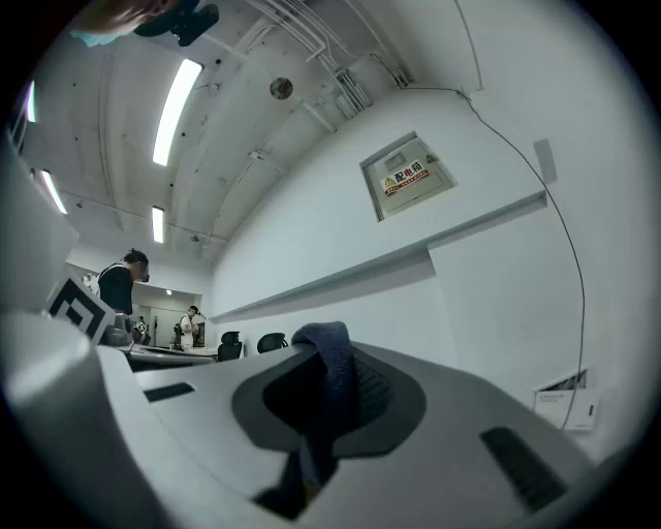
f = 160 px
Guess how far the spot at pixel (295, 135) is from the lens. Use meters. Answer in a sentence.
Along the camera's viewing axis, the spot at pixel (295, 135) is 1.498 m out.
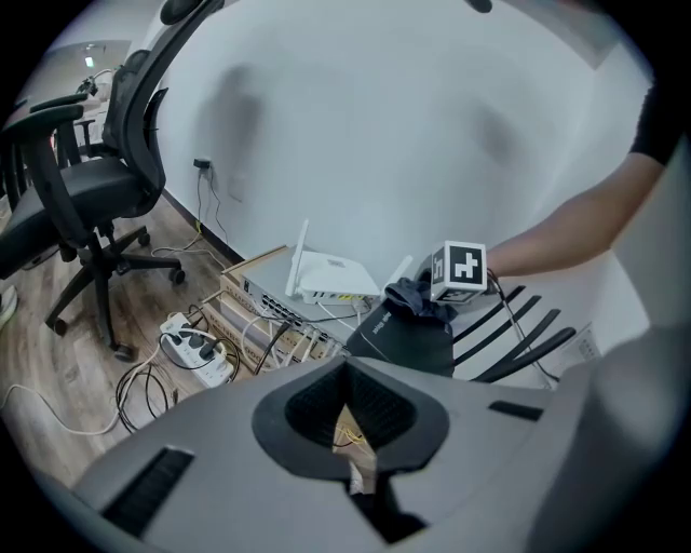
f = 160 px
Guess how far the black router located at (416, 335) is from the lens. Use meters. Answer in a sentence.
Along the camera's viewing axis, the black router located at (416, 335) is 0.262 m out.
